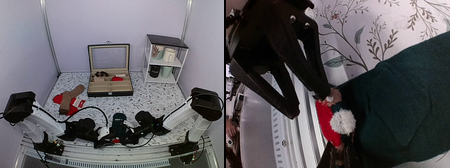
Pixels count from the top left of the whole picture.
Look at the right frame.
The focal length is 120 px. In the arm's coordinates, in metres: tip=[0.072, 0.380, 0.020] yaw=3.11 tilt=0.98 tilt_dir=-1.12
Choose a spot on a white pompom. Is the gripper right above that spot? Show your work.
White pompom: at (343, 121)
Spot straight below the gripper: (348, 142)
Offset right in the picture ≈ 0.013 m, ignoring height (the point only appears left of the landing spot because of the viewpoint)
Offset up in the picture ≈ 0.018 m
Picture right, in the arm's axes = (cos(yaw), sin(yaw)) = (cos(3.11), sin(3.11)) = (-1.000, 0.032)
Picture up, in the arm's axes = (-sin(yaw), cos(yaw)) = (-0.032, -1.000)
Move = offset right × picture right + offset up × picture up = 0.013 × (-1.000, 0.032) + 0.018 × (-0.032, -1.000) = (-0.014, -0.018) m
Target = tip + move = (0.072, 0.380) + (-0.014, -0.018) = (0.058, 0.362) m
Distance to move = √((-0.014)² + (-0.018)²) = 0.023 m
Lined up (within 0.02 m)? 0.023 ≥ 0.02, so no
